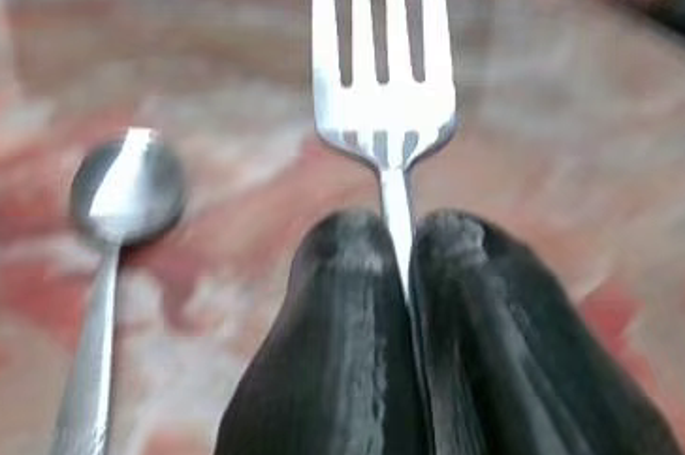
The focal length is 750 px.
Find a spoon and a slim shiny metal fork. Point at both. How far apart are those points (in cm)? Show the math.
Spoon: at (127, 190), depth ≈ 26.7 cm
Slim shiny metal fork: at (390, 123), depth ≈ 12.3 cm
Gap in the image plane ≈ 7.1 cm
Depth gap = 26.7 - 12.3 = 14.4 cm
Straight-line distance = √(gap in the image plane² + depth gap²) = √(7.1² + 14.4²) = 16.1 cm
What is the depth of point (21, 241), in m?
0.269
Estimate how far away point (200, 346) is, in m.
0.214
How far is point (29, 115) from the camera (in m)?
0.395
